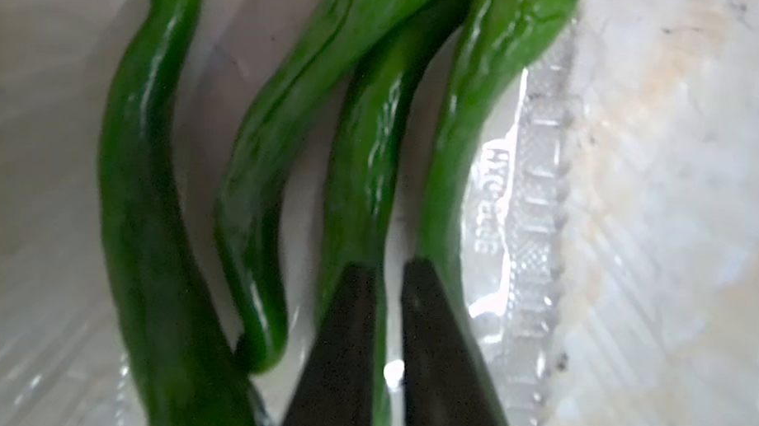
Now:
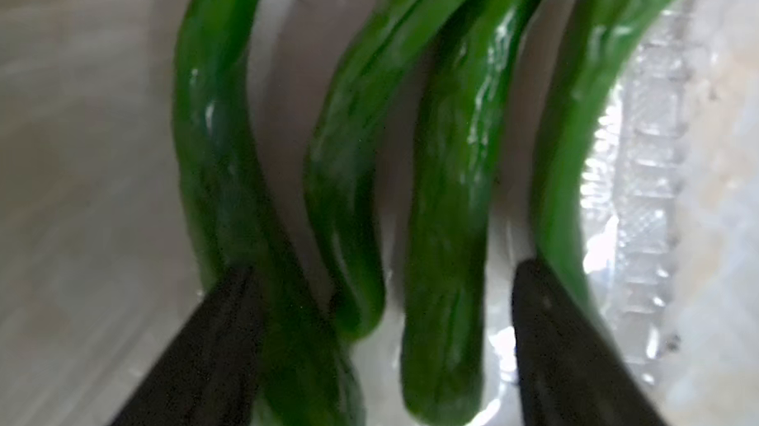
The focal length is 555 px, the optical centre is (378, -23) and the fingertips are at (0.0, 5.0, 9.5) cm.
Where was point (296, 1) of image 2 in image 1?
[219, 57]
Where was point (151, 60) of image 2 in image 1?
[85, 113]
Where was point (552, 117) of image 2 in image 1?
[438, 166]
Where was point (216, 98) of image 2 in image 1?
[142, 146]
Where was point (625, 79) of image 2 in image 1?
[513, 127]
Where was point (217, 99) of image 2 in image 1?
[143, 147]
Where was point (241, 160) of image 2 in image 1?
[163, 199]
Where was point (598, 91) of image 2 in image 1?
[458, 142]
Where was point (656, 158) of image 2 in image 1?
[542, 197]
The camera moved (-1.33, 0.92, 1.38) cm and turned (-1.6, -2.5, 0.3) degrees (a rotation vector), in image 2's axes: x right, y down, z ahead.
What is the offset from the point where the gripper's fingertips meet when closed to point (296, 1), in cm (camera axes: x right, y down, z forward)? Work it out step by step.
In image 1: (219, 57)
Lens distortion: small
Corrected for the turn = (219, 57) rotated by (1.6, 2.5, -0.3) degrees = (246, 41)
Disparity in x = 246 - 296 = -50 px
Pixels from centre = 246 - 378 = -132 px
Depth = (focal length * move right - pixels from centre * move ahead) / disparity = (555 * (-1.33) - (-132) * 1.38) / (-50) = (-738.15 - (-182.16)) / (-50) = -555.99 / (-50) = 11.1 cm
Right of the camera = (x - centre x) * depth / focal length = (296 - 378) * 11.1 / 555 = -1.6 cm
Down from the camera = (y - centre y) * depth / focal length = (1 - (-23)) * 11.1 / 555 = 0.5 cm
Offset = (right, down, depth) - fingertips = (-1.6, 0.5, 11.1) - (0.0, 5.0, 9.5) = (-1.6, -4.5, 1.6) cm
Between the fingers? no
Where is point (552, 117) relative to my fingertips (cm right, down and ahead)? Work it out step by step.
In image 1: (438, 166)
Lens distortion: small
Corrected for the turn = (438, 166) rotated by (1.6, 2.5, -0.3) degrees = (463, 150)
Disparity in x = 463 - 552 = -89 px
Pixels from centre = 463 - 378 = 85 px
Depth = (focal length * move right - pixels from centre * move ahead) / disparity = (555 * (-1.33) - 85 * 1.38) / (-89) = (-738.15 - 117.3) / (-89) = -855.45 / (-89) = 9.6 cm
Right of the camera = (x - centre x) * depth / focal length = (552 - 378) * 9.6 / 555 = 3.0 cm
Down from the camera = (y - centre y) * depth / focal length = (117 - (-23)) * 9.6 / 555 = 2.4 cm
Offset = (right, down, depth) - fingertips = (3.0, 2.4, 9.6) - (0.0, 5.0, 9.5) = (3.0, -2.6, 0.1) cm
Between the fingers? no
